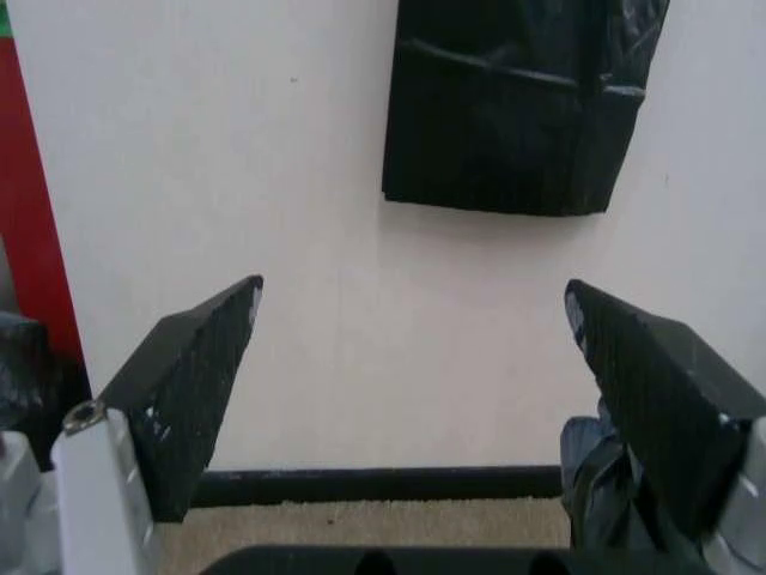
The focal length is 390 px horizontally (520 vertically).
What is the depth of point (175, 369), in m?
0.082
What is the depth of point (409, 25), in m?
0.389
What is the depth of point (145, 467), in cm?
7.5
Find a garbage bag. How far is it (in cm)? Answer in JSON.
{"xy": [517, 95], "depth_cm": 42.7}
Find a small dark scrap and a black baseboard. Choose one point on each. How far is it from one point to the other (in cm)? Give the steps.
Small dark scrap: pixel (171, 389), depth ≈ 8.0 cm
Black baseboard: pixel (222, 488), depth ≈ 61.8 cm
Gap in the image plane ≈ 30.9 cm
Depth gap = 61.8 − 8.0 = 53.8 cm
Total distance = √(gap in the image plane² + depth gap²) = √(30.9² + 53.8²) = 62.0 cm
